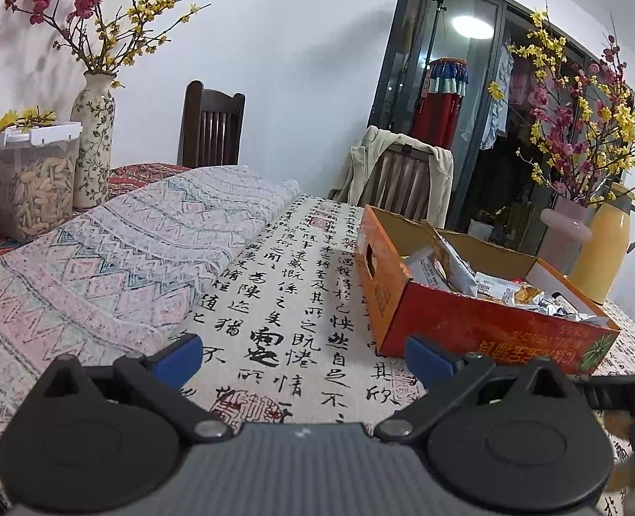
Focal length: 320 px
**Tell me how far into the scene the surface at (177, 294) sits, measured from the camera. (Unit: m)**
0.22 meters.

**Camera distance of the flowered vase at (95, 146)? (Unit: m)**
0.33 meters.

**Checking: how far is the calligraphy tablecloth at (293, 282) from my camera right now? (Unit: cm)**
33 centimeters.

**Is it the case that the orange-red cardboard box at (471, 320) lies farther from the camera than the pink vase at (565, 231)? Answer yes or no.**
No.

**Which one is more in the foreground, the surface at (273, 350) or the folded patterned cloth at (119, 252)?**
The surface at (273, 350).

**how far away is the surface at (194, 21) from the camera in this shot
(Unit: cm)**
64 centimeters.

